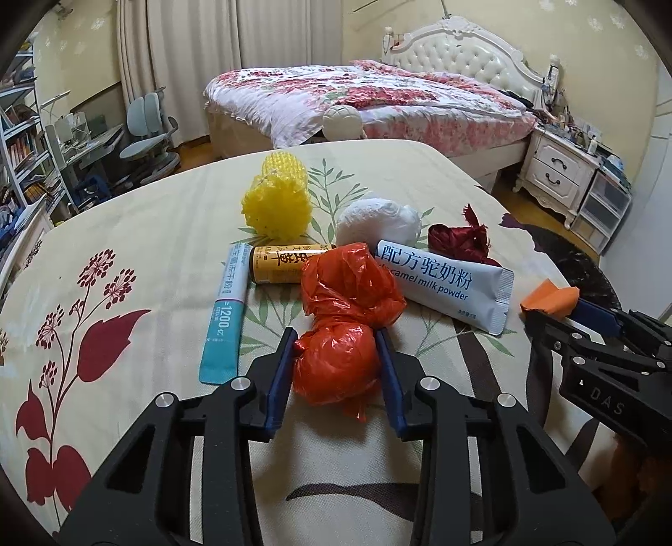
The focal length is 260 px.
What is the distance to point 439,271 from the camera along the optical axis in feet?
0.47

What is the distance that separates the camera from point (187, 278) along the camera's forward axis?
170 mm

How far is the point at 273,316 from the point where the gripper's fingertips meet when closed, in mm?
43

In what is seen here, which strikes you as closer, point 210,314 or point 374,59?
point 210,314

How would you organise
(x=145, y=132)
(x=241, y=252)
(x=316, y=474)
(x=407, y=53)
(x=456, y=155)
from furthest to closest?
(x=407, y=53) → (x=145, y=132) → (x=456, y=155) → (x=241, y=252) → (x=316, y=474)

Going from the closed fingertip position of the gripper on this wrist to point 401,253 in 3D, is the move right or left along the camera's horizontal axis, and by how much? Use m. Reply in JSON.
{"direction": "right", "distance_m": 0.037}

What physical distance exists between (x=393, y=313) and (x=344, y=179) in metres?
0.19

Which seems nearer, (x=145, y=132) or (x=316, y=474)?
(x=316, y=474)

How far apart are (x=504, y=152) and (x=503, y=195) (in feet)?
1.42

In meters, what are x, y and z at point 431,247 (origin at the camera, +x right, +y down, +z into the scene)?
(0.070, -0.018, 0.183)

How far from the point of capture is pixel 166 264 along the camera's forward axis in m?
0.18

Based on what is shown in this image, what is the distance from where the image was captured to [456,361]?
5.05 inches

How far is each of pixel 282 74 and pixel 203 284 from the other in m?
2.04

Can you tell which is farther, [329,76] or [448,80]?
[448,80]

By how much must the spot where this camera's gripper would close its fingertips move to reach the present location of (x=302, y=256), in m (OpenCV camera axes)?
(-0.020, -0.044, 0.022)

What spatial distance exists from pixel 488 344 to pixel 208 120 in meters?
2.27

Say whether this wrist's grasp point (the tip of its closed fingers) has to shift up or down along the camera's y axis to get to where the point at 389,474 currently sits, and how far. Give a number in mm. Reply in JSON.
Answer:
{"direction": "down", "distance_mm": 58}

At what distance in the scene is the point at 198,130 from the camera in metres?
2.17

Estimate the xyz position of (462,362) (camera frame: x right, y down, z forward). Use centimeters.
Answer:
(7.1, 5.1, 12.8)

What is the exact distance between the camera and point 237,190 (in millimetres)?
254

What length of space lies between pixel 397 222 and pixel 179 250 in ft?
0.58

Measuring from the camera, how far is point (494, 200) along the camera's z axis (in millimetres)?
255

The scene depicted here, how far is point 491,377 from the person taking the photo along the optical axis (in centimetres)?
12.0

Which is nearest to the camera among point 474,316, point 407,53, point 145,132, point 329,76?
point 474,316

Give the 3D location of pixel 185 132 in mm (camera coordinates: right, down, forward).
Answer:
(-1595, -1459, 2095)

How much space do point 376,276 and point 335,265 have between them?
19mm

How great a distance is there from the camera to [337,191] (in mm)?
244
